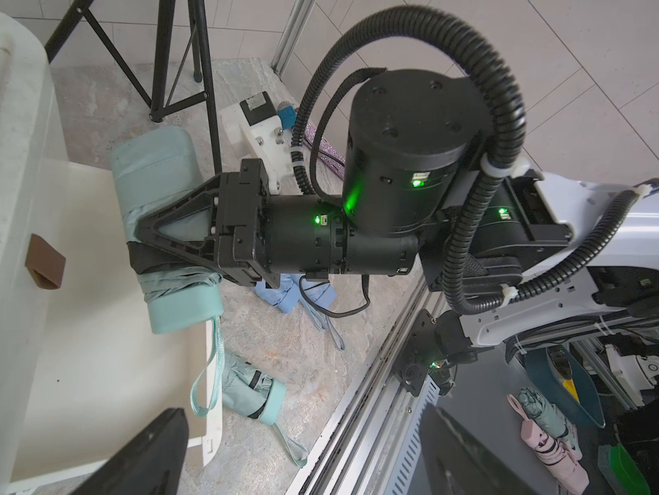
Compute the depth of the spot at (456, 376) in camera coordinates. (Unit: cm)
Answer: Roughly 64.4 cm from the viewpoint.
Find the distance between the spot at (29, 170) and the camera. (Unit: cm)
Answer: I'd estimate 14.2 cm.
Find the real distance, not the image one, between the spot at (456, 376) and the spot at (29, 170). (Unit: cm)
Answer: The distance is about 74.6 cm.
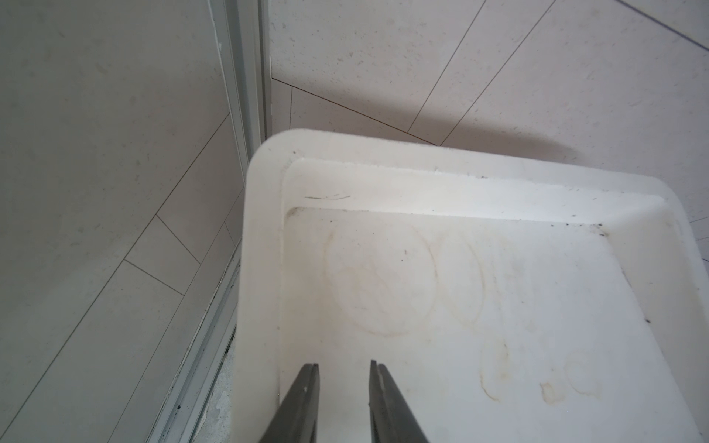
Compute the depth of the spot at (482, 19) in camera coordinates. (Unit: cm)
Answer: Roughly 17.4 cm from the viewpoint.
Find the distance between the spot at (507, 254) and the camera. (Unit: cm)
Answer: I'd estimate 15.0 cm.
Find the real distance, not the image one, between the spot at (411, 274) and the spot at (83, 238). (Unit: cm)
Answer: The distance is about 18.5 cm.
